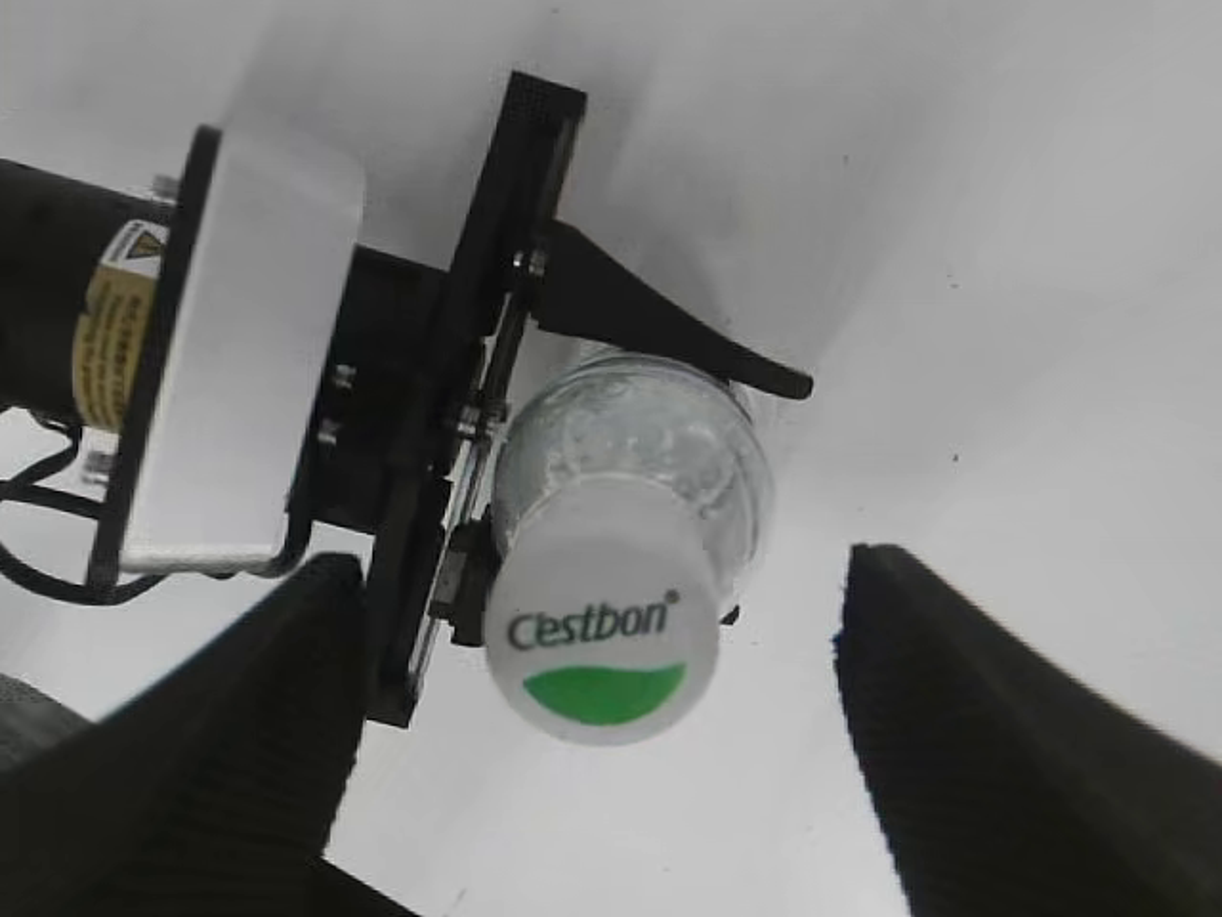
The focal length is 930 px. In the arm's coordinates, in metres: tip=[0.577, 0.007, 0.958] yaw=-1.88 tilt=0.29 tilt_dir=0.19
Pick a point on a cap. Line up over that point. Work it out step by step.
Cap: at (602, 646)
Spot straight below the gripper: (606, 620)
Error right in the image ≈ -0.001 m
Error up in the image ≈ -0.003 m
Image right, in the arm's axes = (cos(yaw), sin(yaw)) = (cos(-1.88), sin(-1.88)) = (-0.304, -0.953)
Image up, in the arm's axes = (-sin(yaw), cos(yaw)) = (0.953, -0.304)
Move = error right × image right + error up × image up = -0.001 × (-0.304, -0.953) + (-0.003) × (0.953, -0.304) = (-0.003, 0.002) m
Goal = tip + move = (0.577, 0.007) + (-0.003, 0.002) = (0.574, 0.009) m
Distance to move = √((-0.003)² + 0.002²) = 0.004 m
Lined up before moving (within 0.02 m)? 0.004 < 0.02, so yes
